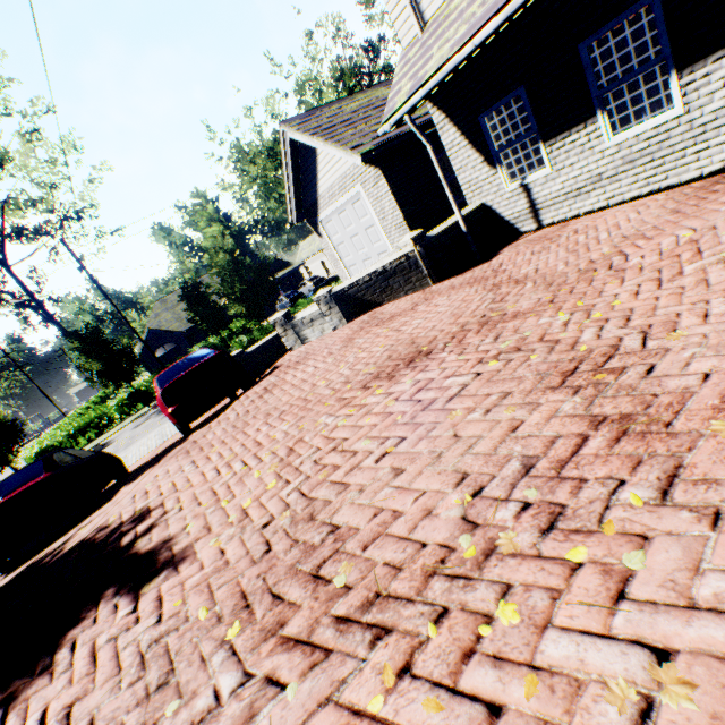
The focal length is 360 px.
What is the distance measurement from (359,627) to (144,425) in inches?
925

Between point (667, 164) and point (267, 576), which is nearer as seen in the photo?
point (267, 576)

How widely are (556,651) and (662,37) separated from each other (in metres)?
7.42

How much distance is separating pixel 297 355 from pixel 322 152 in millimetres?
7315

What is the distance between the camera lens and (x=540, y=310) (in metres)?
4.23

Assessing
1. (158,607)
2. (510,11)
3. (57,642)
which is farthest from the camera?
(510,11)

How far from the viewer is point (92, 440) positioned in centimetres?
2689

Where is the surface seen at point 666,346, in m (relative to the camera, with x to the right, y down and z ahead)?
(2.26, -0.12, 2.69)

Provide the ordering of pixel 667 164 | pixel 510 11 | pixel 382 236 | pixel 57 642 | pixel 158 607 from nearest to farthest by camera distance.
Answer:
pixel 158 607 < pixel 57 642 < pixel 510 11 < pixel 667 164 < pixel 382 236

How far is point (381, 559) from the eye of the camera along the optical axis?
86.7 inches

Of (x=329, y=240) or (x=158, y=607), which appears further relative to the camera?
(x=329, y=240)

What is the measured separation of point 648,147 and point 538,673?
24.5 ft

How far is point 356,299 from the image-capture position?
317 inches

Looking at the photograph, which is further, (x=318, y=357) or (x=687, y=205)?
(x=318, y=357)

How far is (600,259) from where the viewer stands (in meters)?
4.76

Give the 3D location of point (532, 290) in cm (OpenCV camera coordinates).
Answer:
(232, -98, 493)

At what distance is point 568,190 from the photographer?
7.00 metres

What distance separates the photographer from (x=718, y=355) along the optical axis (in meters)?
2.38

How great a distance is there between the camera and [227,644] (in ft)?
7.21

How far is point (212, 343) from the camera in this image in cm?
3141

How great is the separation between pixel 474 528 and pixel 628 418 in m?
1.20

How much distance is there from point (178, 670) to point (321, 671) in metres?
1.08

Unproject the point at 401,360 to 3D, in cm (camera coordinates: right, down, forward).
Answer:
(52, -2, 479)
